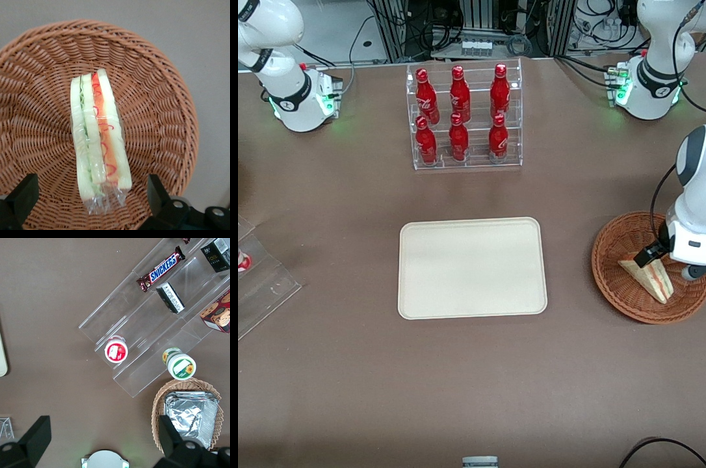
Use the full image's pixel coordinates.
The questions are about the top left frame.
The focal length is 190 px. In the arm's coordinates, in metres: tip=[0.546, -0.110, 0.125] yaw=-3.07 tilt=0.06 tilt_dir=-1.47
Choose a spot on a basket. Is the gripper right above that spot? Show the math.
Basket: at (15, 105)
Where the gripper would land: (94, 177)
Error right in the picture ≈ -0.121 m
Error up in the picture ≈ 0.059 m
Picture right, in the arm's axes = (cos(yaw), sin(yaw)) = (cos(-3.07), sin(-3.07)) = (-0.997, -0.072)
Picture up, in the arm's axes = (-sin(yaw), cos(yaw)) = (0.072, -0.997)
Move = error right × picture right + error up × picture up = -0.121 × (-0.997, -0.072) + 0.059 × (0.072, -0.997) = (0.125, -0.050) m
Goal = tip + move = (0.546, -0.110) + (0.125, -0.050) = (0.671, -0.160) m
Length of the move = √(0.125² + (-0.050)²) = 0.135 m
Lined up (within 0.02 m)? 0.135 ≥ 0.02, so no
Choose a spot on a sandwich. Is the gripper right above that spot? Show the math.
Sandwich: at (97, 139)
Where the gripper would land: (94, 177)
Error right in the picture ≈ 0.003 m
Error up in the picture ≈ 0.031 m
Picture right, in the arm's axes = (cos(yaw), sin(yaw)) = (cos(-3.07), sin(-3.07)) = (-0.997, -0.072)
Picture up, in the arm's axes = (-sin(yaw), cos(yaw)) = (0.072, -0.997)
Move = error right × picture right + error up × picture up = 0.003 × (-0.997, -0.072) + 0.031 × (0.072, -0.997) = (-0.001, -0.031) m
Goal = tip + move = (0.546, -0.110) + (-0.001, -0.031) = (0.545, -0.141) m
Length of the move = √((-0.001)² + (-0.031)²) = 0.031 m
Lined up (within 0.02 m)? 0.031 ≥ 0.02, so no
